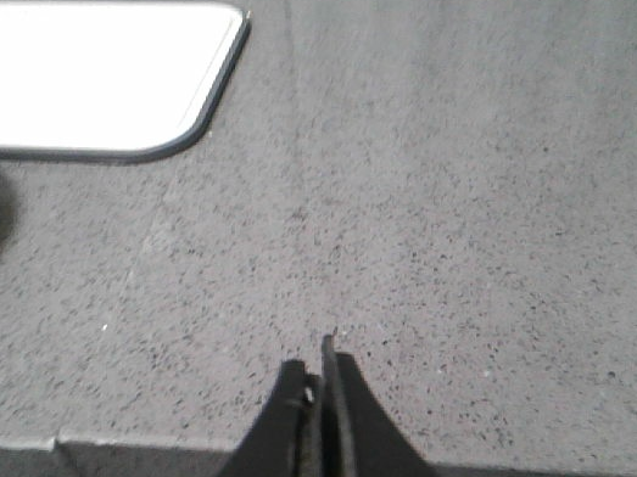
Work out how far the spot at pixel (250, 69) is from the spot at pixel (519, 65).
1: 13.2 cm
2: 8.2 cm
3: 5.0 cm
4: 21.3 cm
4
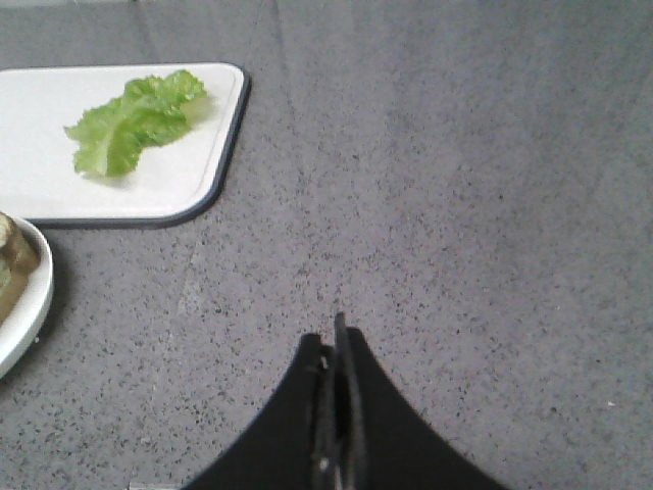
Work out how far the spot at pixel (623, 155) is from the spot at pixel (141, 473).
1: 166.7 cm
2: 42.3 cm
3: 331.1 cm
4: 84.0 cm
2
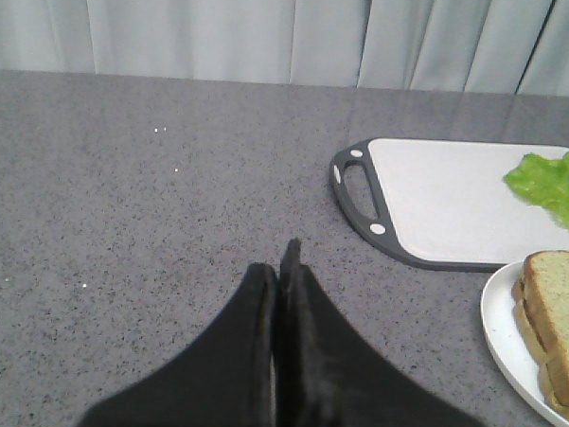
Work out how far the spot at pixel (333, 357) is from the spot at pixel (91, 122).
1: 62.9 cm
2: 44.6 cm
1
